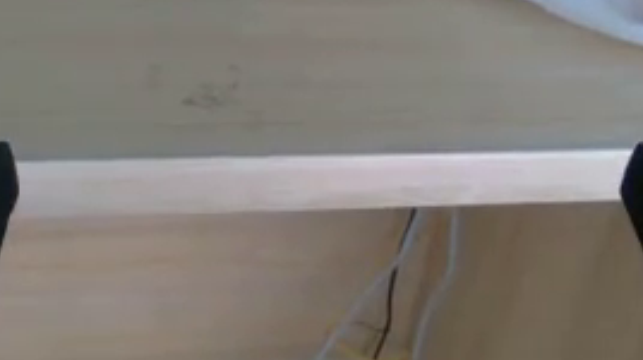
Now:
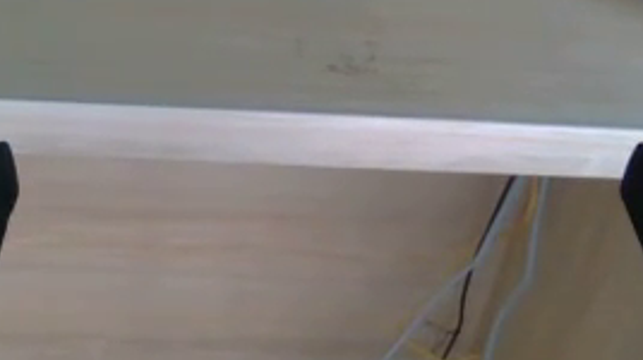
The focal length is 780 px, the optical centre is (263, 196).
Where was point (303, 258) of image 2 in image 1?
[225, 266]
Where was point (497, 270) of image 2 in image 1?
[422, 264]
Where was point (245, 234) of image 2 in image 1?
[163, 246]
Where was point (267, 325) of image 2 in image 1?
[194, 337]
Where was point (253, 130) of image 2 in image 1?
[99, 179]
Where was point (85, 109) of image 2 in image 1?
out of view
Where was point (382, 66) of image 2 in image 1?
[247, 94]
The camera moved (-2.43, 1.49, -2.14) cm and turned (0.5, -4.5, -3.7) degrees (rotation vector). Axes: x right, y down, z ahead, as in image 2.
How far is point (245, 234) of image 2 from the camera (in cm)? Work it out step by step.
Match in image 1: (163, 246)
Lens distortion: small
With the camera's turn undone = (163, 246) rotated by (-0.5, 4.5, 3.7) degrees = (221, 248)
Disparity in x = 221 - 245 = -24 px
Pixels from centre = 221 - 263 = -42 px
Depth = (focal length * move right - pixels from centre * move ahead) / disparity = (780 * (-2.43) - (-42) * (-2.14)) / (-24) = (-1895.4 - 89.88) / (-24) = -1985.28 / (-24) = 82.7 cm
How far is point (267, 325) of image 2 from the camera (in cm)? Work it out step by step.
Match in image 1: (194, 337)
Lens distortion: small
With the camera's turn undone = (194, 337) rotated by (-0.5, 4.5, 3.7) degrees = (246, 341)
Disparity in x = 246 - 267 = -21 px
Pixels from centre = 246 - 263 = -17 px
Depth = (focal length * move right - pixels from centre * move ahead) / disparity = (780 * (-2.43) - (-17) * (-2.14)) / (-21) = (-1895.4 - 36.38) / (-21) = -1931.78 / (-21) = 92.0 cm
